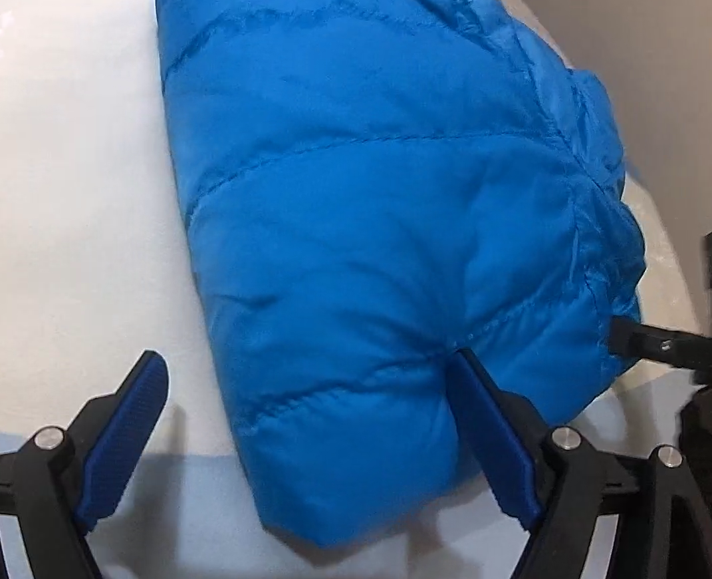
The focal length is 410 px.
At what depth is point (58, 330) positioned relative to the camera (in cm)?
10.0

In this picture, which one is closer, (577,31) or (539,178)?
(539,178)

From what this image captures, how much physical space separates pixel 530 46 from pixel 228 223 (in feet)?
0.550

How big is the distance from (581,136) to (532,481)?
160 mm

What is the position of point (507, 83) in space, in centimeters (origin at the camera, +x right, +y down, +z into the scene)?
(6.4, -8.1, 14.2)

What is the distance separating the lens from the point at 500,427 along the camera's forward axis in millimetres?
85

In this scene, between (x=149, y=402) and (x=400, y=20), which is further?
(x=400, y=20)

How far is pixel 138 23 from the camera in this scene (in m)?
0.159

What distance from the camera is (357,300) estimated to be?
10.3 centimetres

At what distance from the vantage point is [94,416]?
0.236 ft

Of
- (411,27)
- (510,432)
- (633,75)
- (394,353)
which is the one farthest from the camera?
(633,75)

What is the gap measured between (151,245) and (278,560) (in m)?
0.115

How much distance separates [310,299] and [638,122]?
4.267 feet

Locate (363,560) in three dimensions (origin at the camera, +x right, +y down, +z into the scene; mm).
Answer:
(6, 97, 122)

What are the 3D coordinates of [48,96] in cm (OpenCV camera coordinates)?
(-12.8, -8.0, 12.0)

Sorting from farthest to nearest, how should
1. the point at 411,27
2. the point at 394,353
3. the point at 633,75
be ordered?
the point at 633,75
the point at 411,27
the point at 394,353

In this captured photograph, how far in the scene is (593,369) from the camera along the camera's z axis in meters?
0.144

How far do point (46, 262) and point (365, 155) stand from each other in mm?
109

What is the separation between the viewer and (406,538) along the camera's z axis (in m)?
0.133

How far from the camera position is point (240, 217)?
0.109m

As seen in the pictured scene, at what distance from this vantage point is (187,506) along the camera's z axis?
0.337 ft

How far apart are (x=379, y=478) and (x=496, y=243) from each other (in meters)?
0.080

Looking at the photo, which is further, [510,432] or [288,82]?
[288,82]
